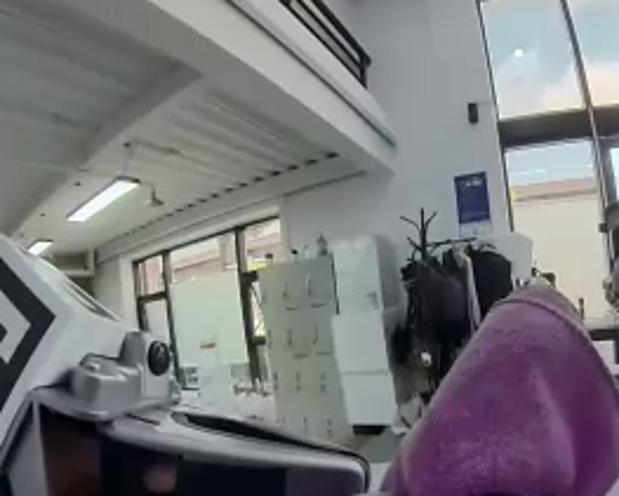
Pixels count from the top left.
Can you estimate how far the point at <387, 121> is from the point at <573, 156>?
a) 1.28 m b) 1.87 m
b) 1.87 m
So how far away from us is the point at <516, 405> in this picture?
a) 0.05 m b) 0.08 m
b) 0.08 m
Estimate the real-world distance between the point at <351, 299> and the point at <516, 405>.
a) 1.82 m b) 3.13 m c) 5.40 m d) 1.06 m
b) 3.13 m
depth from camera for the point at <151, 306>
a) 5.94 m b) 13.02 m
a) 5.94 m
